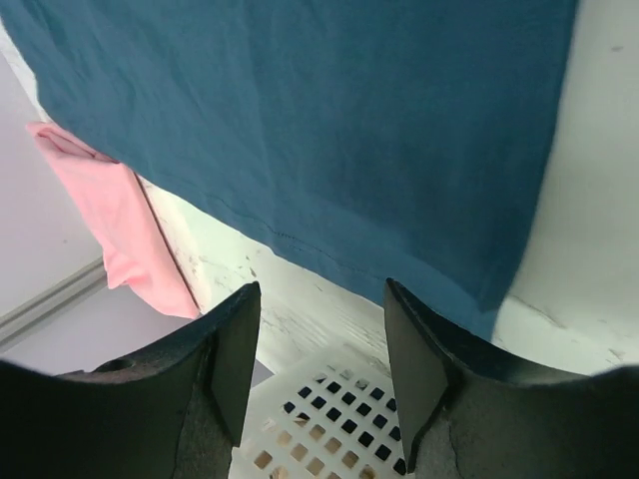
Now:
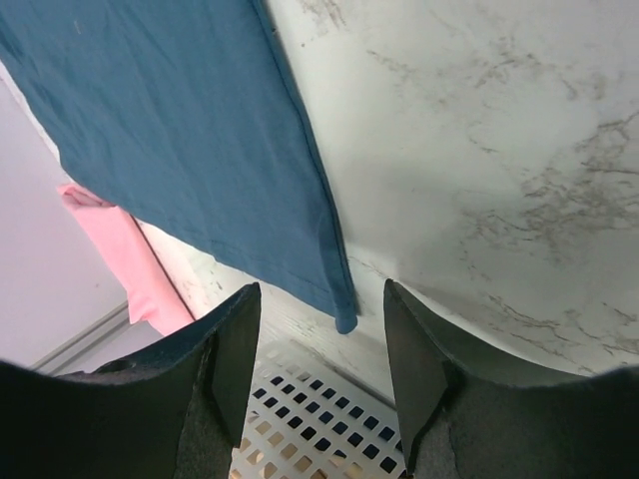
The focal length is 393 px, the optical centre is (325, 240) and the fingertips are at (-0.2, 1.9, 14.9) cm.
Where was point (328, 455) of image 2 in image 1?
out of view
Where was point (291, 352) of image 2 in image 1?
[344, 356]
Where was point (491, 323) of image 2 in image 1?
out of view
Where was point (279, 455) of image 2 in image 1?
out of view
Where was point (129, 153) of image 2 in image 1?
[169, 110]
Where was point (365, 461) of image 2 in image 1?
out of view
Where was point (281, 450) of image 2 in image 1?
out of view
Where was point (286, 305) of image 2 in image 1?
[357, 312]
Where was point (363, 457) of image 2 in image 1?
out of view
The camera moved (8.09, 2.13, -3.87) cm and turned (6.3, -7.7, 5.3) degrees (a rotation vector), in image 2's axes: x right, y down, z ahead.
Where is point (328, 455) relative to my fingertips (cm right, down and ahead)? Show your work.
Match in image 1: out of view, so can't triangulate
Depth by eye: about 19.7 cm
Right of the camera = (x - centre x) * depth / focal length = (328 - 325) * 19.7 / 393 = 0.2 cm
Down from the camera = (y - centre y) * depth / focal length = (455 - 240) * 19.7 / 393 = 10.8 cm
Offset = (right, down, depth) - fingertips = (0.2, 10.8, 19.7) - (-0.2, 1.9, 14.9) = (0.4, 8.9, 4.8) cm
Would the fingertips close on that exact spot? no
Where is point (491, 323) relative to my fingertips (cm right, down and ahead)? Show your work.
Match in image 1: out of view, so can't triangulate
Depth by eye: about 13.6 cm
Right of the camera = (x - centre x) * depth / focal length = (491 - 325) * 13.6 / 393 = 5.7 cm
Down from the camera = (y - centre y) * depth / focal length = (323 - 240) * 13.6 / 393 = 2.9 cm
Offset = (right, down, depth) - fingertips = (5.7, 2.9, 13.6) - (-0.2, 1.9, 14.9) = (5.9, 1.0, -1.3) cm
Would the fingertips close on that exact spot? no
